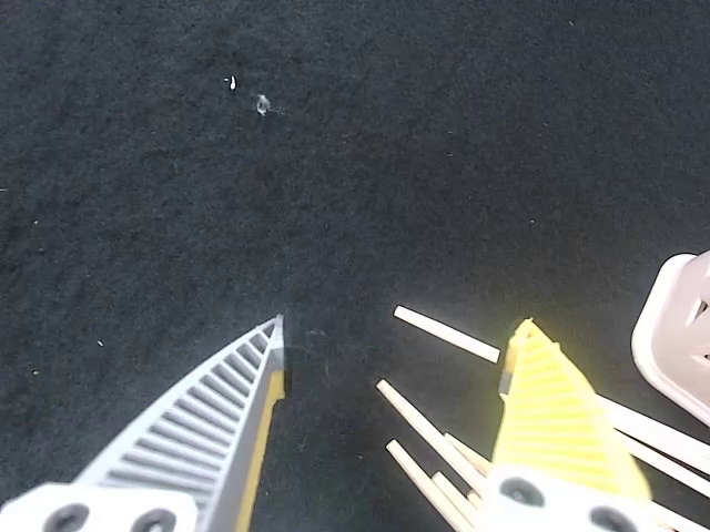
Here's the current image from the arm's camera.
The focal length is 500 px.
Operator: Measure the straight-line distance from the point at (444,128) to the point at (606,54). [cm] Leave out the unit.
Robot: 11.5
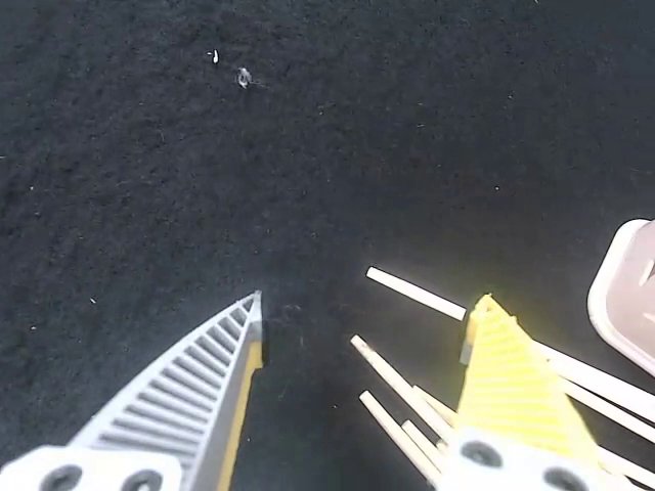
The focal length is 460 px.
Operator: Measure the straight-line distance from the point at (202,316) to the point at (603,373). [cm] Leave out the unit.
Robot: 18.0
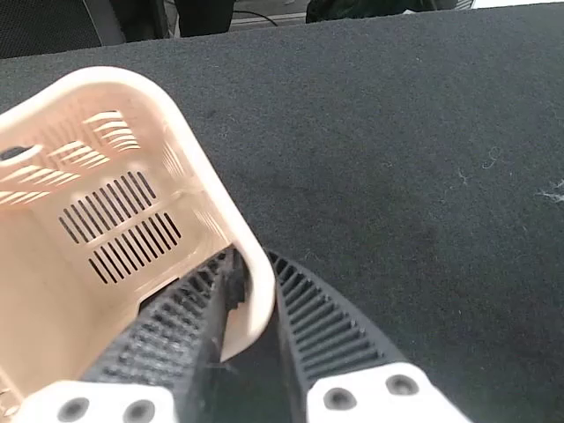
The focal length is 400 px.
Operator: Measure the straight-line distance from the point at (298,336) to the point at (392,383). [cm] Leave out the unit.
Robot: 2.3
